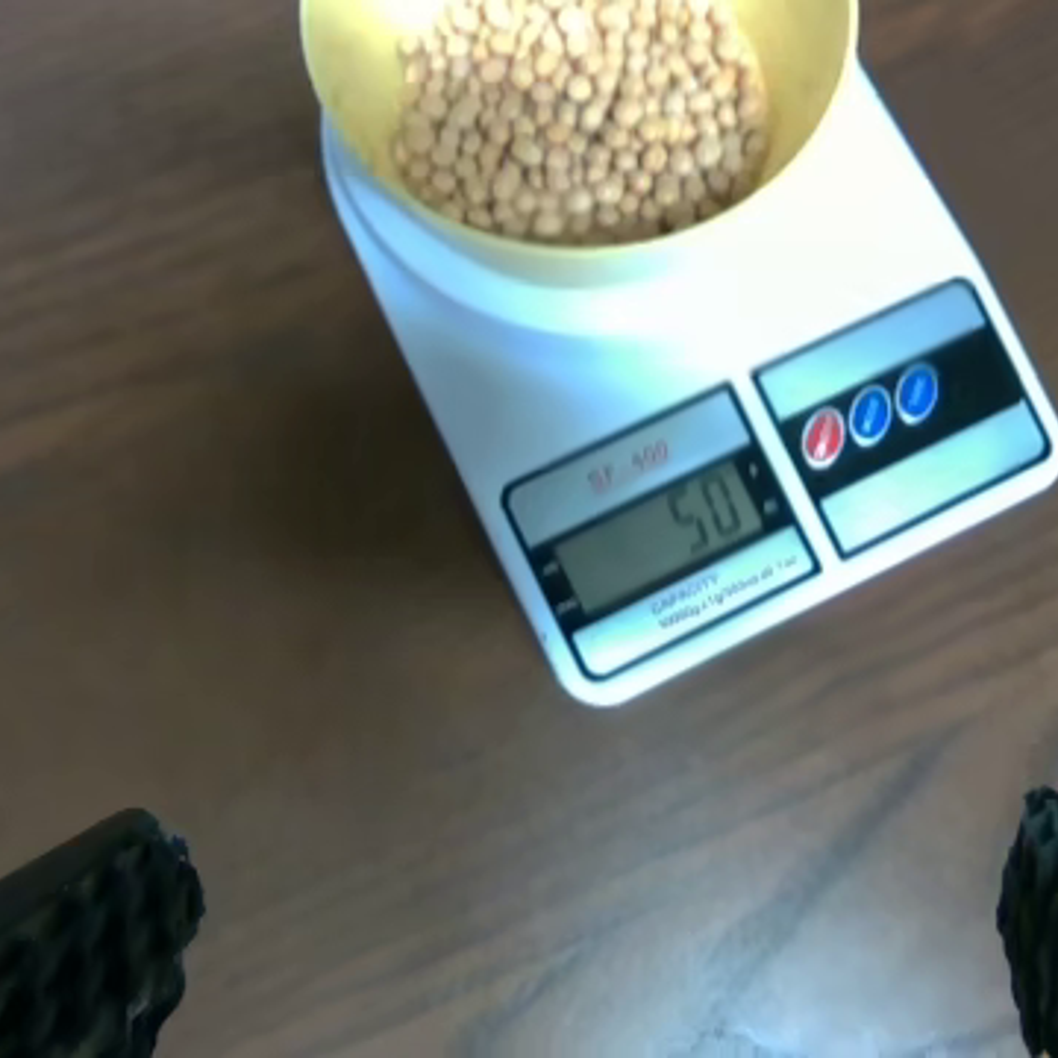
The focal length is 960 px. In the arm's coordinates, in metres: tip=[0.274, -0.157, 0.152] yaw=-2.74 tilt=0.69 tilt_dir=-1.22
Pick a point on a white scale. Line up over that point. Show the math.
White scale: pixel (833, 442)
Where the gripper would land: (575, 802)
Offset right in the image ≈ 0.066 m
Offset up in the image ≈ 0.092 m
Image right, in the arm's axes = (cos(yaw), sin(yaw)) = (cos(-2.74), sin(-2.74)) = (-0.920, -0.391)
Image up, in the arm's axes = (-sin(yaw), cos(yaw)) = (0.391, -0.920)
Move = offset right · image right + offset up · image up = 0.066 · (-0.920, -0.391) + 0.092 · (0.391, -0.920) = (-0.025, -0.110) m
Target = tip + move = (0.274, -0.157) + (-0.025, -0.110) = (0.249, -0.267) m
Length of the move = √((-0.025)² + (-0.110)²) = 0.113 m
Lined up to begin with (within 0.02 m)? 0.113 ≥ 0.02, so no
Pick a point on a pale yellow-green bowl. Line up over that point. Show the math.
Pale yellow-green bowl: pixel (577, 133)
Where the gripper would land: (575, 802)
Offset right in the image ≈ -0.002 m
Offset up in the image ≈ 0.159 m
Image right, in the arm's axes = (cos(yaw), sin(yaw)) = (cos(-2.74), sin(-2.74)) = (-0.920, -0.391)
Image up, in the arm's axes = (-sin(yaw), cos(yaw)) = (0.391, -0.920)
Move = offset right · image right + offset up · image up = -0.002 · (-0.920, -0.391) + 0.159 · (0.391, -0.920) = (0.064, -0.145) m
Target = tip + move = (0.274, -0.157) + (0.064, -0.145) = (0.338, -0.302) m
Length of the move = √(0.064² + (-0.145)²) = 0.158 m
Lined up to begin with (within 0.02 m)? 0.158 ≥ 0.02, so no
